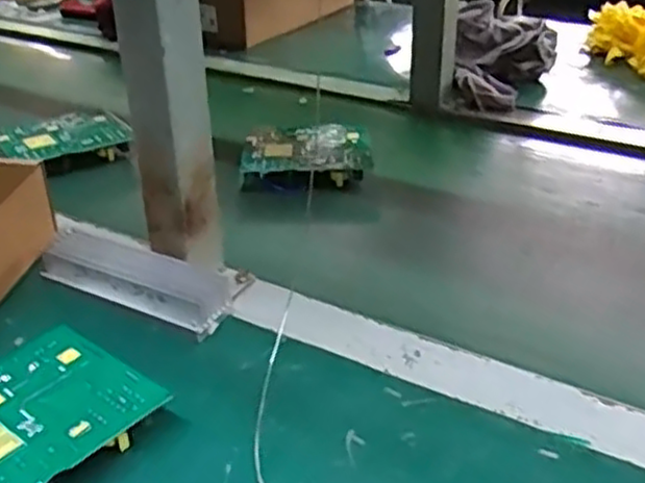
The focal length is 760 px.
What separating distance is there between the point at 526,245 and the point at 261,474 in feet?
1.097

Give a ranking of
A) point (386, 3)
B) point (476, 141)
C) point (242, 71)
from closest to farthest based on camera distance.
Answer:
point (476, 141) < point (242, 71) < point (386, 3)

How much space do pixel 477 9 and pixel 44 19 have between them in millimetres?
842

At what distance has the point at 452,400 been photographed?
47.5 centimetres

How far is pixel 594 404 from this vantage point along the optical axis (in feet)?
1.545

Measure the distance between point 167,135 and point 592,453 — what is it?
336mm

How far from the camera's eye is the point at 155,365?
1.677 ft

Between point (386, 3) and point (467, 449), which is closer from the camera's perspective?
point (467, 449)

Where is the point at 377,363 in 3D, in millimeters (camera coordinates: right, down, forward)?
(37, 82, 506)

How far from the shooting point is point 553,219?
0.683 m

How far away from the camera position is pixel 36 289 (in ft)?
1.911

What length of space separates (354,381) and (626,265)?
26.2 centimetres

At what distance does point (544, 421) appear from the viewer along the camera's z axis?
45.9cm

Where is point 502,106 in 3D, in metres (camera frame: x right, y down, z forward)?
(0.211, -0.158, 0.889)

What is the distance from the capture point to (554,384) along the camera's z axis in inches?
19.18

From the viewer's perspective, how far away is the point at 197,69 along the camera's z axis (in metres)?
0.522

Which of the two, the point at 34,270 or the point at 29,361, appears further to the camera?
the point at 34,270

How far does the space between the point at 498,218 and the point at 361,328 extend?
8.79 inches

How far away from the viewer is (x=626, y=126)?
0.863 meters

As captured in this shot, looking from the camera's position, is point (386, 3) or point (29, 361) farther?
point (386, 3)

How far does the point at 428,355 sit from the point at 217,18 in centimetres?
79.3

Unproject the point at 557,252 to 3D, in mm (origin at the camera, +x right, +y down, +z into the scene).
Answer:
(198, 9, 639)

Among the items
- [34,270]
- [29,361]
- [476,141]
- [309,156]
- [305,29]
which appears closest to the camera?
[29,361]
